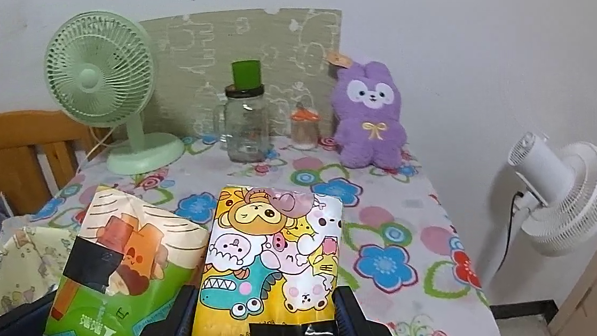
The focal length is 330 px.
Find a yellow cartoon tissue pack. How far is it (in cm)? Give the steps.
Pixel: (274, 268)
Opposite edges: (200, 277), (334, 289)
Size in pixels = sqrt((334 - 200)^2 + (289 - 277)^2) = 135 px
Real size: about 4.5 cm
Distance from the camera = focal length * real size / size in pixels = 330 * 4.5 / 135 = 11.0 cm
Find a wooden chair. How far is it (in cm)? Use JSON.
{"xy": [2, 150], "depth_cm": 77.9}
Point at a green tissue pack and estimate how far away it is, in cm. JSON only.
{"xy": [118, 268], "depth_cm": 11.5}
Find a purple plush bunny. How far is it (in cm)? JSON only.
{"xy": [370, 123], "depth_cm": 55.2}
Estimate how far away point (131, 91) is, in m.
0.485
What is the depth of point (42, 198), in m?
0.872
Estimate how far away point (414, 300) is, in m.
0.330
